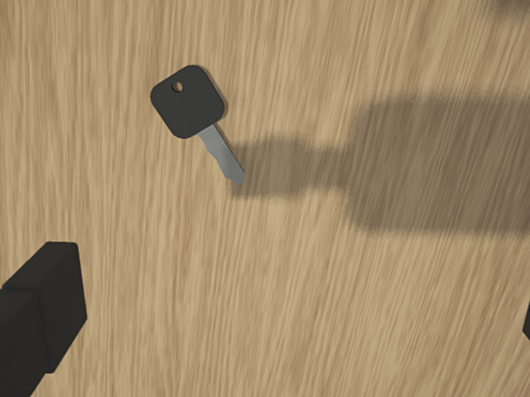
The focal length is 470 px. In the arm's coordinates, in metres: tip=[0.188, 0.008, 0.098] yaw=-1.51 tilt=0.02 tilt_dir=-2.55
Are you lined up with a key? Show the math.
Key: at (195, 114)
Going straight down, the gripper lands at: (290, 175)
Error right in the picture: about -0.038 m
Error up in the picture: about 0.025 m
Picture right, in the arm's axes = (cos(yaw), sin(yaw)) = (cos(-1.51), sin(-1.51)) = (0.061, -0.998)
Picture up, in the arm's axes = (-sin(yaw), cos(yaw)) = (0.998, 0.061)
Move = error right * picture right + error up * picture up = -0.038 * (0.061, -0.998) + 0.025 * (0.998, 0.061) = (0.023, 0.039) m
Target = tip + move = (0.188, 0.008) + (0.023, 0.039) = (0.211, 0.047) m
Length of the move = sqrt(0.023^2 + 0.039^2) = 0.045 m
Lined up (within 0.02 m)? 0.045 >= 0.02, so no
